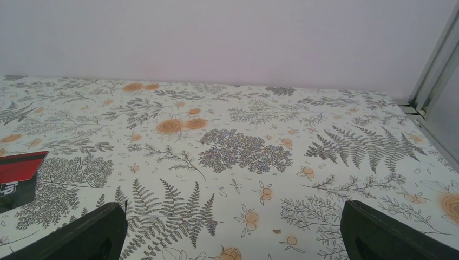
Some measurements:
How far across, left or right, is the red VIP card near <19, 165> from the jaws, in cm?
27.7 centimetres to the left.
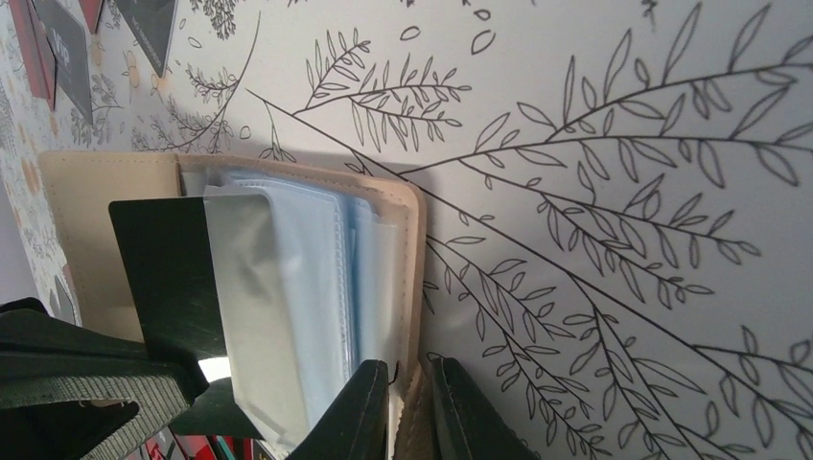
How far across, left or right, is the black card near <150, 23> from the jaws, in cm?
10.3 centimetres to the left.
